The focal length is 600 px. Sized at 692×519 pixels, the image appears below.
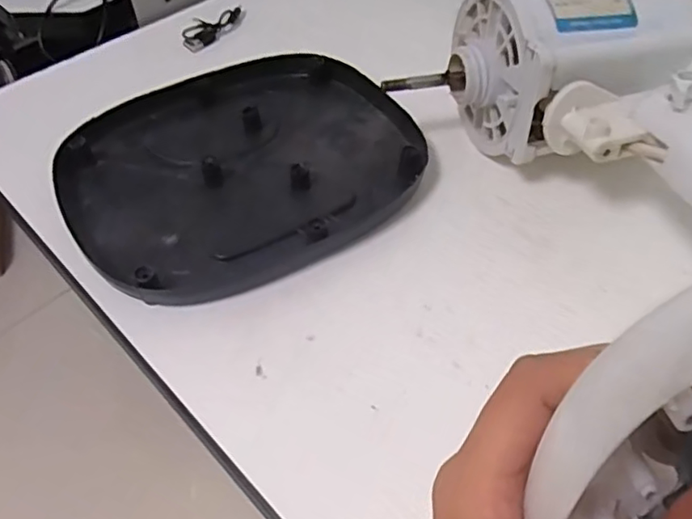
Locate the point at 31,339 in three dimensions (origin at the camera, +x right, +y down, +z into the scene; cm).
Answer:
(-63.9, 16.4, 121.5)

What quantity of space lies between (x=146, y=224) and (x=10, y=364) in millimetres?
1041

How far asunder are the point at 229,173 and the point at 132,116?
0.311 ft

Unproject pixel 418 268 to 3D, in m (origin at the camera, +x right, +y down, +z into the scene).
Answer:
(0.043, 0.006, 0.355)

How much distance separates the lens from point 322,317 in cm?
32.9

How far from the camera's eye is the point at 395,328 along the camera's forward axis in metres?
0.330

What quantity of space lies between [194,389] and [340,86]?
0.259 m

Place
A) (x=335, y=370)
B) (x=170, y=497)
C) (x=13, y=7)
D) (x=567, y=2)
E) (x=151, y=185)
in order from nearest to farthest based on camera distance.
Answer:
(x=335, y=370) → (x=567, y=2) → (x=151, y=185) → (x=13, y=7) → (x=170, y=497)

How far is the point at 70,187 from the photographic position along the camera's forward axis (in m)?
0.386

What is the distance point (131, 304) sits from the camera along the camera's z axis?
332 mm

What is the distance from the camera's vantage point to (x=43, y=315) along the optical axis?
121.7 centimetres

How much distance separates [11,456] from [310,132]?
3.862 ft

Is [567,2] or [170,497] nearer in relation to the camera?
[567,2]

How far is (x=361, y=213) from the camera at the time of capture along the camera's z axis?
372 mm

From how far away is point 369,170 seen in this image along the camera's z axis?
0.390m

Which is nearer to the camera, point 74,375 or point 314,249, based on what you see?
point 314,249

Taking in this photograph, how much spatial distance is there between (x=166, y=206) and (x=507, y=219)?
214 millimetres

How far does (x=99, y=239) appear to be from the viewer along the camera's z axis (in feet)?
1.159

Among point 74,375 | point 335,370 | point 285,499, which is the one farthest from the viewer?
point 74,375

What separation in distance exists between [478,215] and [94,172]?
255mm

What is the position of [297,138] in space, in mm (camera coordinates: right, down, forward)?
(-34, -85, 420)

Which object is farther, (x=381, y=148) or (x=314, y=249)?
(x=381, y=148)

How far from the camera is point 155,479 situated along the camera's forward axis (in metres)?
1.420
